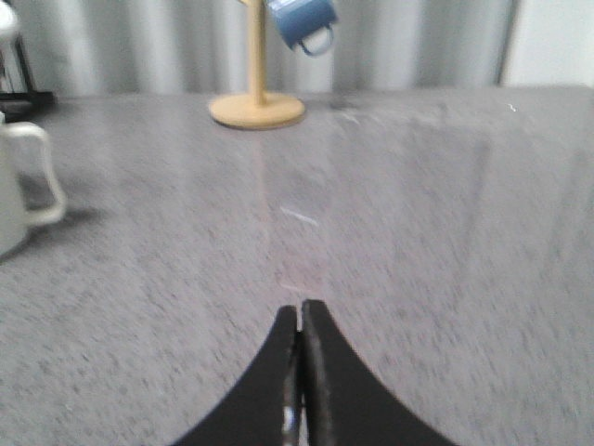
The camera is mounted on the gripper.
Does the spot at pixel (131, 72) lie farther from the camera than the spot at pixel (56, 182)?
Yes
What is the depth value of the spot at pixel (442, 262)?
About 31.3 centimeters
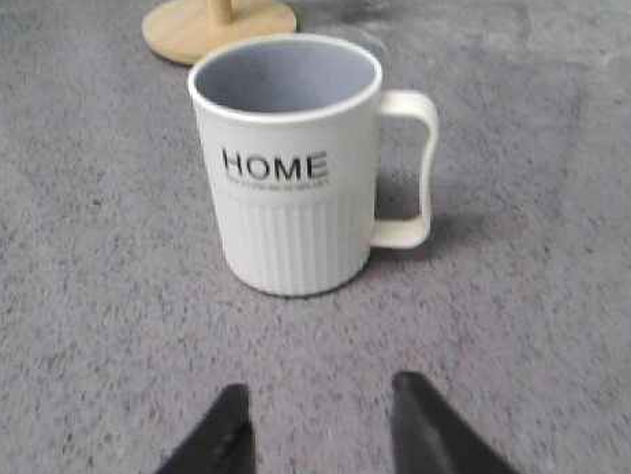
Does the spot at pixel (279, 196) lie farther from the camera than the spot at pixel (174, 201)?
No
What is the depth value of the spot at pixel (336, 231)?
About 30.3 centimeters
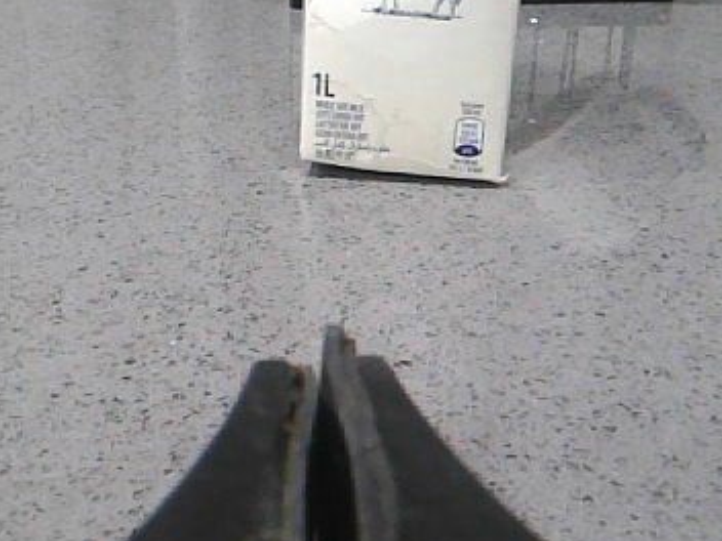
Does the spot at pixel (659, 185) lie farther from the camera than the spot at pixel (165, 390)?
Yes
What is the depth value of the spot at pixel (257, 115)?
About 42.9 centimeters
